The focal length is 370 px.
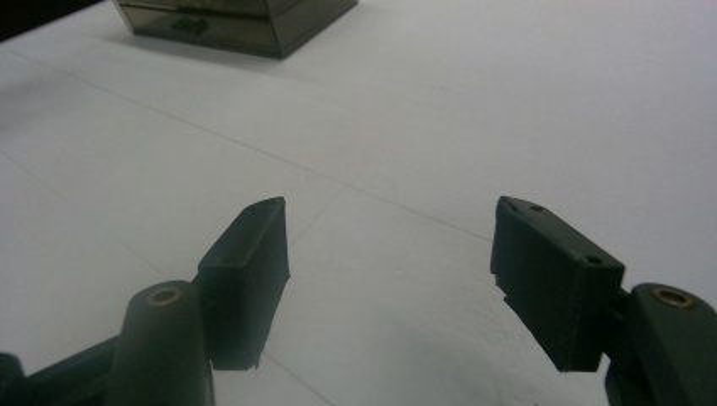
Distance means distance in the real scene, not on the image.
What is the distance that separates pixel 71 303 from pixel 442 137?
0.693ft

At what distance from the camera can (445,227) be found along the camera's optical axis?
0.175 meters

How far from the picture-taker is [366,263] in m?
0.167

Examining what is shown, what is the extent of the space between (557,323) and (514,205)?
2.9 cm

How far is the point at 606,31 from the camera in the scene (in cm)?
27.9

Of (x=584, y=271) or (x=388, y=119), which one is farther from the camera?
(x=388, y=119)

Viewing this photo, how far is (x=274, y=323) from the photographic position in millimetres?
153

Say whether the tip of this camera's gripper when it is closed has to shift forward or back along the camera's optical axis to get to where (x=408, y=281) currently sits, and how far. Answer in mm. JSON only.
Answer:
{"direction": "forward", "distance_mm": 46}

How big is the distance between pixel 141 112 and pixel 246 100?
0.287 ft

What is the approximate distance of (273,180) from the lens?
21.5cm

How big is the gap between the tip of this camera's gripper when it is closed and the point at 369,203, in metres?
0.080

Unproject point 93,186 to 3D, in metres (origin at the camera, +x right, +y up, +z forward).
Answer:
(-0.169, 0.010, 0.234)

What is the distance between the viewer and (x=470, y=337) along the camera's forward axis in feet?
0.456

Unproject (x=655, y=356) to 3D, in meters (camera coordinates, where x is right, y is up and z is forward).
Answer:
(0.044, -0.023, 0.054)

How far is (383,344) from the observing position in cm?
14.2

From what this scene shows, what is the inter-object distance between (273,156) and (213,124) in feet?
0.221

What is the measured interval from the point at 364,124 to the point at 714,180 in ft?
0.597

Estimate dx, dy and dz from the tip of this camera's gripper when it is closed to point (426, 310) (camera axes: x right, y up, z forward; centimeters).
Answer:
(1.9, -3.7, 3.6)

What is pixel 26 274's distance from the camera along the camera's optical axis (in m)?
0.191

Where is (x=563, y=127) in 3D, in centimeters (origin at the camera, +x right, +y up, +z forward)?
(11.9, 4.3, 21.2)

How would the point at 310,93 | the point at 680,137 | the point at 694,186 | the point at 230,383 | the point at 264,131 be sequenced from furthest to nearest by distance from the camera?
1. the point at 310,93
2. the point at 264,131
3. the point at 680,137
4. the point at 694,186
5. the point at 230,383

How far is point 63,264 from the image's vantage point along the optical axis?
0.192 m

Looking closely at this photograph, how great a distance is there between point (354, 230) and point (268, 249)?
0.323 ft

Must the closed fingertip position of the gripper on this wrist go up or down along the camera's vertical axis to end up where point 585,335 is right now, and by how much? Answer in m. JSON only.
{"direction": "down", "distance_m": 0.019}

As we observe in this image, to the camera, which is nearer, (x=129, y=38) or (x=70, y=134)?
(x=70, y=134)

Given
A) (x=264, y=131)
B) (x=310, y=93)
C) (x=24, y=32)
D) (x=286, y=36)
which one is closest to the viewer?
(x=264, y=131)

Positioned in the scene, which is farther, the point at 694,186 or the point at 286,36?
the point at 286,36
